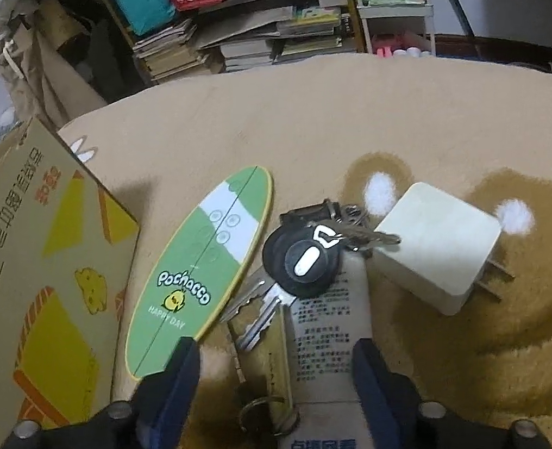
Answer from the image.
does the spot at (451, 82) sit closer to the lens than the spot at (108, 373) does
Return a boolean.
false
Find the distance between the spot at (209, 199) and the spot at (126, 60). Report lengths in mm. A rough figure will do. Reply in plain English.
The 3D distance between the spot at (209, 199) and the spot at (126, 60) comes to 1103 millimetres.
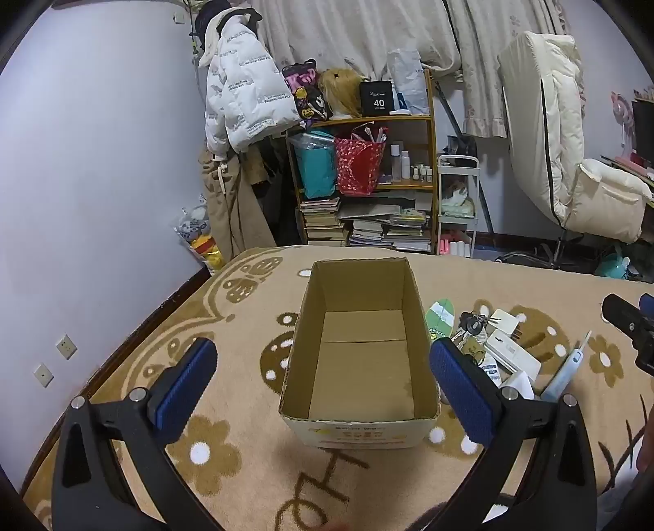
does the spot at (188, 454) sit closer to the lens than the spot at (368, 231) does
Return a boolean.
true
Find the distance between the spot at (470, 460) and the spot at (188, 454). Report lengths in mm. A rough figure will do. Reply in plain English.
The 3D distance between the spot at (470, 460) and the spot at (188, 454) comes to 370 millimetres.
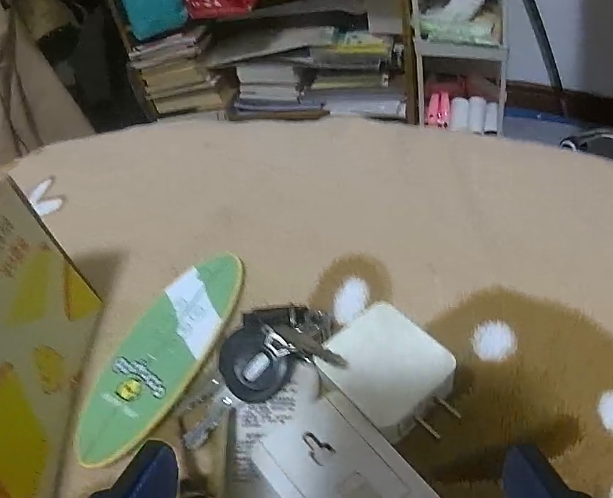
does the spot at (543, 245) sit closer to the lens than the spot at (549, 95) does
Return a boolean.
true
Find the distance between the spot at (604, 148) and the spot at (434, 460). Report lengths in mm. A rough figure will do. Reply in plain English.
The 3D distance between the spot at (604, 148) and the spot at (434, 460) comes to 1083 millimetres.
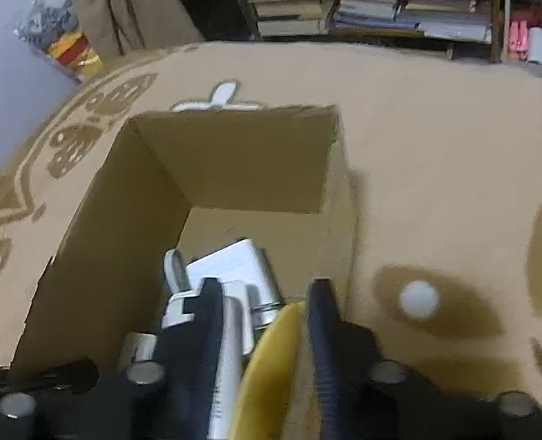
does the spot at (30, 107) sit closer to the lens than the spot at (422, 213) does
Return a boolean.
false
Find the distance between the spot at (30, 107) and the spot at (336, 32). Report lengths in mm. A rough figure will do. Reply in plain English.
The 3D distance between the spot at (30, 107) and the spot at (336, 32) comes to 969 millimetres.
